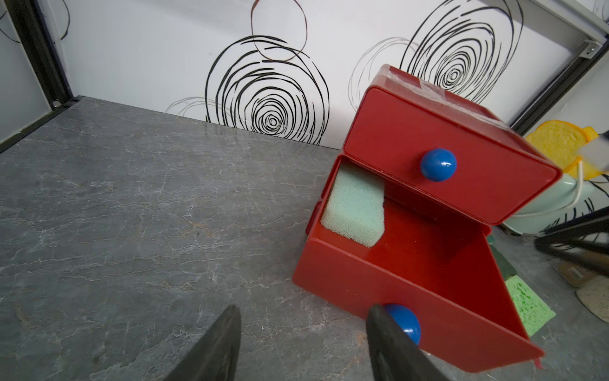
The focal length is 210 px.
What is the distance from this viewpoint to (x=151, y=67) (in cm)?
45.3

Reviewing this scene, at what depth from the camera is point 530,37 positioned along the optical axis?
1.792 ft

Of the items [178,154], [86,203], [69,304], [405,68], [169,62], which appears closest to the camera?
[69,304]

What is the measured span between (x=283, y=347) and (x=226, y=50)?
1.705 ft

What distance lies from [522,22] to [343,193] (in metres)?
0.671

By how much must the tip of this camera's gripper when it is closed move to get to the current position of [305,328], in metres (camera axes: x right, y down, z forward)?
(0.003, 0.099, 0.155)

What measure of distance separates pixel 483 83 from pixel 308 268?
0.758m

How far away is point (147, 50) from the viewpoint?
43.5 cm

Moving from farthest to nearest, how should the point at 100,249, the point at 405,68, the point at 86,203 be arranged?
1. the point at 405,68
2. the point at 86,203
3. the point at 100,249

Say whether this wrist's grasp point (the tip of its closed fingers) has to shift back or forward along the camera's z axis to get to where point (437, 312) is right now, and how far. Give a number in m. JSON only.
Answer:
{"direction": "forward", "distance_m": 0.069}

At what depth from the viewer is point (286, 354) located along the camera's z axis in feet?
0.746

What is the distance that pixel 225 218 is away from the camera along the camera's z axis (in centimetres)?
32.5

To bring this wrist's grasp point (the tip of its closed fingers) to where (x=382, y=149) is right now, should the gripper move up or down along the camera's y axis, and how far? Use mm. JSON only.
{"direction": "up", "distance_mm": 92}

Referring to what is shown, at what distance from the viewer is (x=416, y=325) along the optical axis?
15.9 cm

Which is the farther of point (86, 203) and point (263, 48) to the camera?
point (263, 48)

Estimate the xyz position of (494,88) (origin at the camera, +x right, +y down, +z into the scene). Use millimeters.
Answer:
(563, -285, 625)

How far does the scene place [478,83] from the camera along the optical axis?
61.1 cm

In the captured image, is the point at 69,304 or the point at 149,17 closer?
the point at 69,304

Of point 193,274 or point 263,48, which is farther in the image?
point 263,48

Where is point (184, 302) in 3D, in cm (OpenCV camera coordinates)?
(-12.9, 11.3, 23.3)

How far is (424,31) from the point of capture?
50.6cm

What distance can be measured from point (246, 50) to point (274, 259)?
42.4 centimetres

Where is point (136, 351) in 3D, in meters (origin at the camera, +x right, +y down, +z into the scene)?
(-0.152, 0.136, 0.194)

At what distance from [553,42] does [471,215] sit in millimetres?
703

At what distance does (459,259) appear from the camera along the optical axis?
0.857 ft

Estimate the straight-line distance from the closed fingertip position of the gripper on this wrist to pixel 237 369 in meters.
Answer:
0.170

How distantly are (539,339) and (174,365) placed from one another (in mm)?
528
